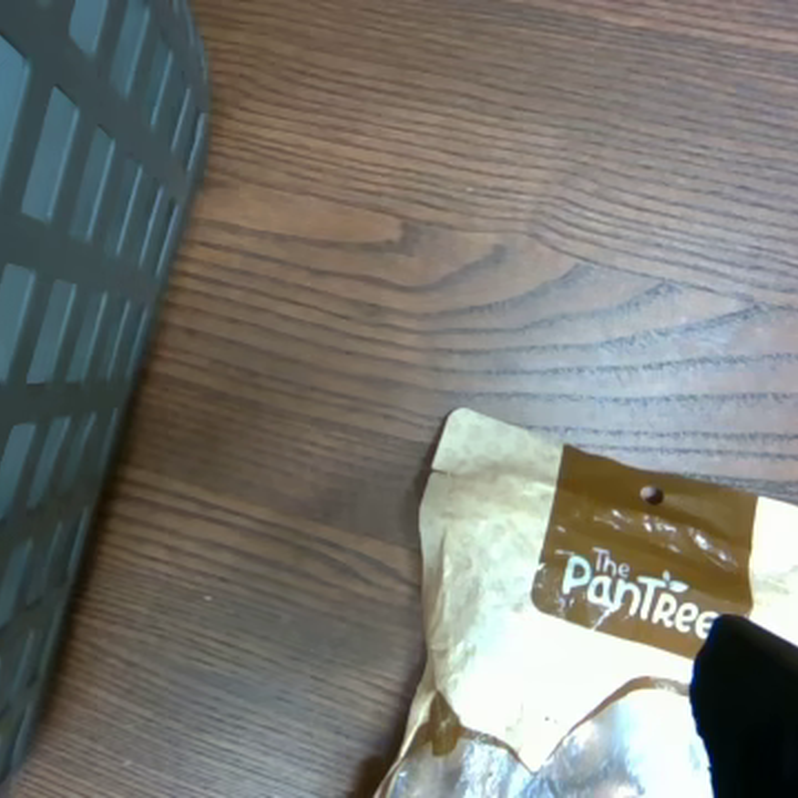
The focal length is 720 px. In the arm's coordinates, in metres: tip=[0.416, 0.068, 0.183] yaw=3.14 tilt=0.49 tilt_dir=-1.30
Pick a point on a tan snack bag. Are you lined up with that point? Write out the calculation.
Tan snack bag: at (592, 555)
Where the gripper would land: (378, 496)
Offset right in the picture ≈ 0.075 m
Offset up in the picture ≈ -0.015 m
Picture right, in the arm's axes = (cos(yaw), sin(yaw)) = (cos(3.14), sin(3.14)) = (-1.000, 0.002)
Picture up, in the arm's axes = (-sin(yaw), cos(yaw)) = (-0.002, -1.000)
Move = offset right · picture right + offset up · picture up = 0.075 · (-1.000, 0.002) + (-0.015) · (-0.002, -1.000) = (-0.075, 0.015) m
Target = tip + move = (0.416, 0.068) + (-0.075, 0.015) = (0.341, 0.083) m
Distance to move = √((-0.075)² + 0.015²) = 0.076 m
Lined up (within 0.02 m)? 0.076 ≥ 0.02, so no
